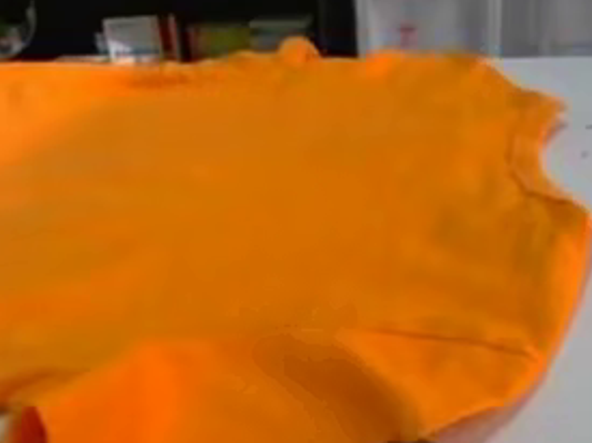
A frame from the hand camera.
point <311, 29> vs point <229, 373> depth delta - 1.536 m
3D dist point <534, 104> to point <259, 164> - 0.190 m
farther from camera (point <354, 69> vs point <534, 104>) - point <354, 69>
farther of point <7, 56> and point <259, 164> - point <7, 56>
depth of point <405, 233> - 0.347 m
